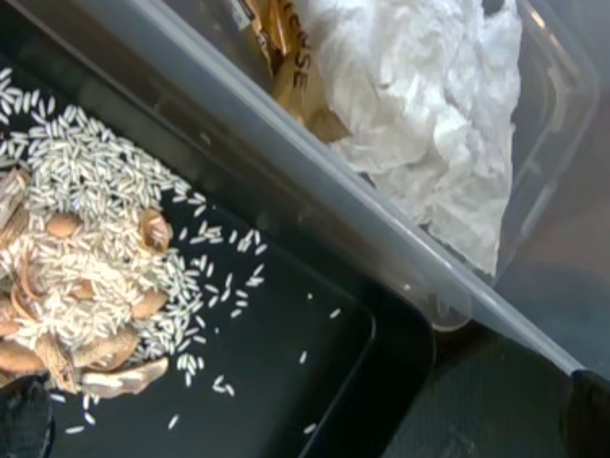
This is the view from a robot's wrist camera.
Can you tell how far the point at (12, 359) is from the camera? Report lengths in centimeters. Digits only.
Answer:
21.3
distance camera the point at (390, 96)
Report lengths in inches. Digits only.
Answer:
9.2
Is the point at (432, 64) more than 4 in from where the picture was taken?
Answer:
Yes
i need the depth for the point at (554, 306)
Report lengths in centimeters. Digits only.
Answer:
26.7
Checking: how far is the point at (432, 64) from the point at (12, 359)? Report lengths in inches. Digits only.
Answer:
8.5
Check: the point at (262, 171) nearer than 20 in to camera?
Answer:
Yes
